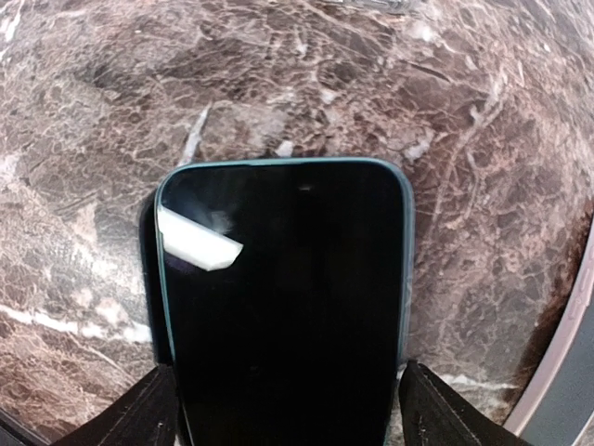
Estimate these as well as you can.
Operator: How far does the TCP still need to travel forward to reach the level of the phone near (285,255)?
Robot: 23 millimetres more.
